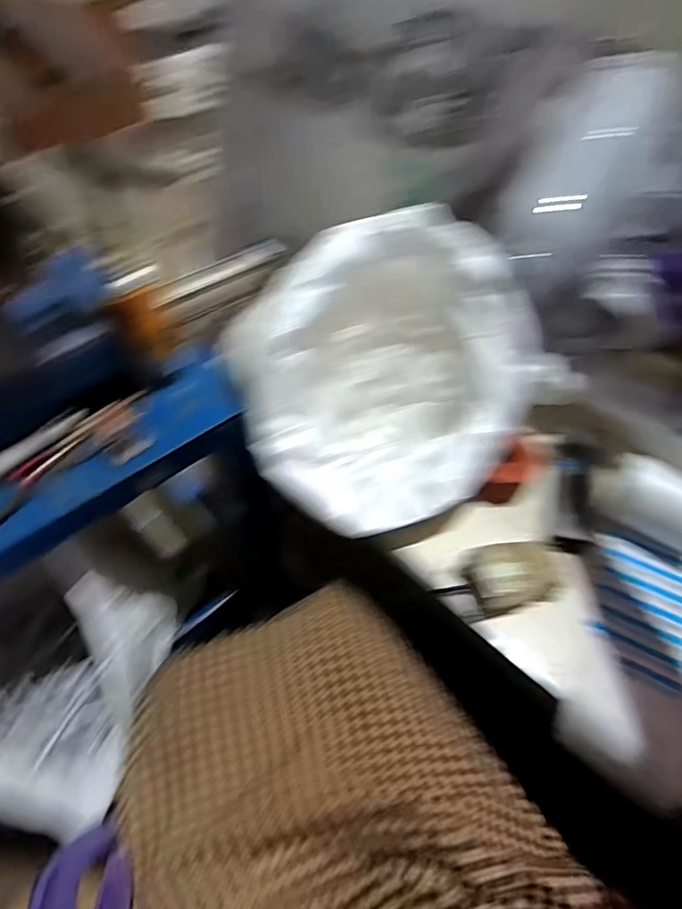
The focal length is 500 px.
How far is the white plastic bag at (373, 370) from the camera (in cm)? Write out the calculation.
Endpoints: (503, 249), (271, 484)
True size ~ 42.5 cm
Apparent size = sqrt((503 - 271)**2 + (484 - 249)**2) = 330 px
Depth = focal length * true size / apparent size = 500 * 42.5 / 330 = 64.4 cm
